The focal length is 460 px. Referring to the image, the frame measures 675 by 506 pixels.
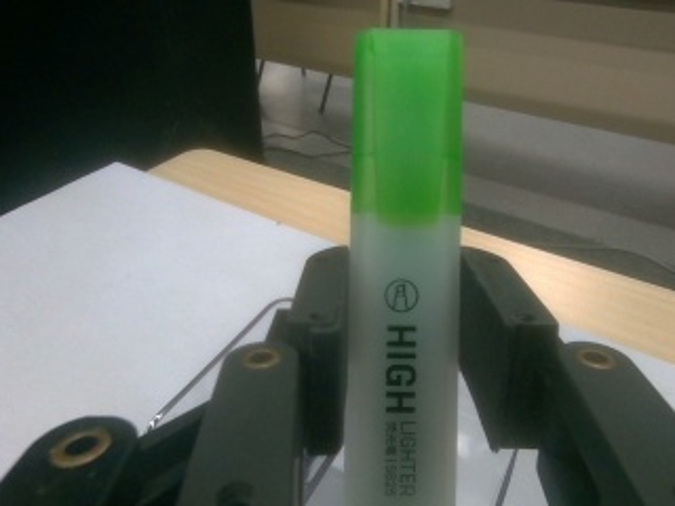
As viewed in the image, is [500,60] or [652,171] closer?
[500,60]

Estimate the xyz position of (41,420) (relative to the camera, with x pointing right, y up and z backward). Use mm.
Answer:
(-147, -83, -234)

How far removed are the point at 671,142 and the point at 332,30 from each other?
1051 millimetres

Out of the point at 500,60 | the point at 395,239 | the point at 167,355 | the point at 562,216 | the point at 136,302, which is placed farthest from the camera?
the point at 562,216

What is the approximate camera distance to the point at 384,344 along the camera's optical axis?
0.079 m

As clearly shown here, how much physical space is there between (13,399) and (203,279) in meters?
0.119

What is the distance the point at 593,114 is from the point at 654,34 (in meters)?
0.242

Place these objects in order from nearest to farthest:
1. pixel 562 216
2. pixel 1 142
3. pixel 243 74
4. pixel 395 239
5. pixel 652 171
1. pixel 395 239
2. pixel 1 142
3. pixel 243 74
4. pixel 562 216
5. pixel 652 171

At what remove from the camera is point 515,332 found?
67 millimetres

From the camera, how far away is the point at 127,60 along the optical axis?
0.905 metres

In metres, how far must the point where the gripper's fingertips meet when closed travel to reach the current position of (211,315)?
0.202

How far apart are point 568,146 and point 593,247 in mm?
723

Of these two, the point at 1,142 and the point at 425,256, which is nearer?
the point at 425,256

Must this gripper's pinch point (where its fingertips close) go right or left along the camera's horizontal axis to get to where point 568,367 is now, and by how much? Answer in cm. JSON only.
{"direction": "right", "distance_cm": 1.7}

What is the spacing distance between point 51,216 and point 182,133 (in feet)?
2.469

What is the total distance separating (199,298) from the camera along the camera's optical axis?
0.300m

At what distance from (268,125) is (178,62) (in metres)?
1.134

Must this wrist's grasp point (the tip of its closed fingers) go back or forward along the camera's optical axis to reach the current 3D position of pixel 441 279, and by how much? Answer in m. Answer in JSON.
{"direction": "back", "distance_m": 0.033}

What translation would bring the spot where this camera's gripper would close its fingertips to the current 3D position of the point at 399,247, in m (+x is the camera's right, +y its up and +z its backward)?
(-0.004, 0.007, 0.035)

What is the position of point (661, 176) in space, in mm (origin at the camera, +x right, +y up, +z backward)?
(1270, 302, -1720)

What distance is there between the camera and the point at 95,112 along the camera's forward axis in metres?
0.885

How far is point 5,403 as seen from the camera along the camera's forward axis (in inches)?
9.55

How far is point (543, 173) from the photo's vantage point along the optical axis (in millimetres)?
1746

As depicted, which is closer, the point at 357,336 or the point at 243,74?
the point at 357,336

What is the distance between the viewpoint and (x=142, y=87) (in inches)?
37.48

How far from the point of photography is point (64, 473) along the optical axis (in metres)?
0.052

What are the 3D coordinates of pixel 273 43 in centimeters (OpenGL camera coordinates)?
(-22.1, 72.8, -160.2)
